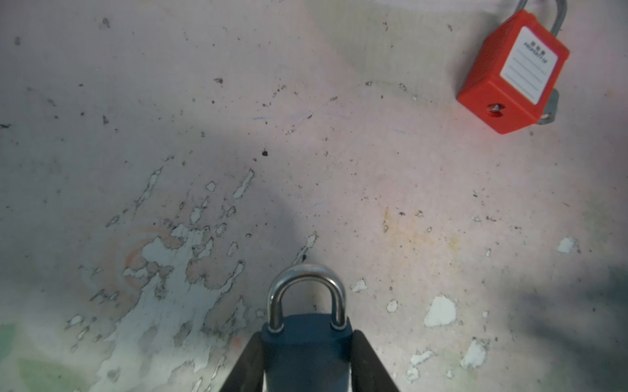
Query: what is distance of point x=394, y=125 to the camera
(in centimeters) Reply in plain English.
Result: Looks like 12.9 cm.
Query: distance from camera to point x=293, y=171? (in centimeters) Reply in plain English.
Result: 12.0 cm from the camera.
Query: What distance separates point x=353, y=104 from the camera? (in centimeters) Reply in plain English.
Result: Somewhere near 12.5 cm.
Query: How much farther than point x=155, y=81 is point x=430, y=234 from the camera? (in centimeters) Reply in plain English.
Result: It's 2.3 cm farther away.
Query: camera to point x=450, y=44 distance pls
(in centimeters) Reply in plain English.
Result: I'd say 13.4 cm.
